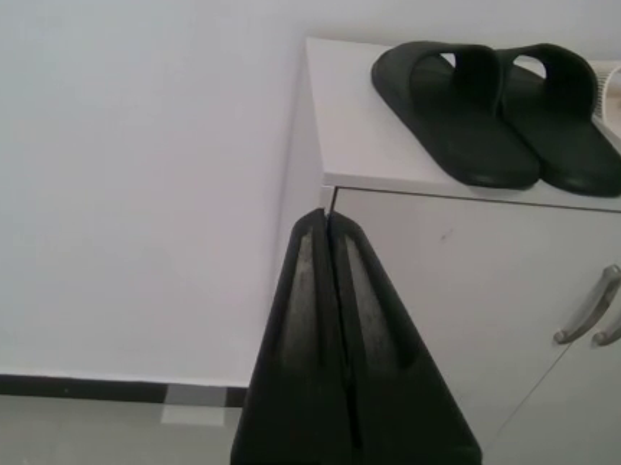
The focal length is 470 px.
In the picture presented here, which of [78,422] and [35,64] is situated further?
[78,422]

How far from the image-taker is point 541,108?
0.327 m

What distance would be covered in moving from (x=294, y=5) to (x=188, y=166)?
19.5 cm

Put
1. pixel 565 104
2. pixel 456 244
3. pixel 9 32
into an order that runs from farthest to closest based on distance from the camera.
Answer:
pixel 9 32 > pixel 565 104 > pixel 456 244

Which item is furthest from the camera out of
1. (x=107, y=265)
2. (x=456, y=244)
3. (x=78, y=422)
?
(x=78, y=422)

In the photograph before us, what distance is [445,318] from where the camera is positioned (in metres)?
0.326

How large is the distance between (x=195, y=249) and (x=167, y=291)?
0.286 feet

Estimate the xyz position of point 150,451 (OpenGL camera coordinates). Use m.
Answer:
(-0.254, -0.346, -0.720)

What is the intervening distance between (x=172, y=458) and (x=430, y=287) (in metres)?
0.601

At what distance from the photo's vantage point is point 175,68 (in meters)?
0.443

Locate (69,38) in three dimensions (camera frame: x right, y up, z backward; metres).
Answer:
(-0.219, 0.177, -0.420)

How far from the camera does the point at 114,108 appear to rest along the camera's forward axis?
1.516 ft

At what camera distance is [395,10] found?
0.431 m

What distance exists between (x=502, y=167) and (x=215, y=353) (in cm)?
56.2

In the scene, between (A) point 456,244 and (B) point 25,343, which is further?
(B) point 25,343

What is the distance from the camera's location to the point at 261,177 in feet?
1.702

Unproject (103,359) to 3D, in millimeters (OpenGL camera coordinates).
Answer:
(-319, -194, -700)

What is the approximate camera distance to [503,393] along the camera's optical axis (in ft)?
1.318

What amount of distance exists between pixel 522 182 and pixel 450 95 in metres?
0.090

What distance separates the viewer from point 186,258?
585 millimetres

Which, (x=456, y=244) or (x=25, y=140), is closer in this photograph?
(x=456, y=244)

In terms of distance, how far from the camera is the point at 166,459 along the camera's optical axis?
716 millimetres

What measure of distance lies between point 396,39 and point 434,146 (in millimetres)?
220
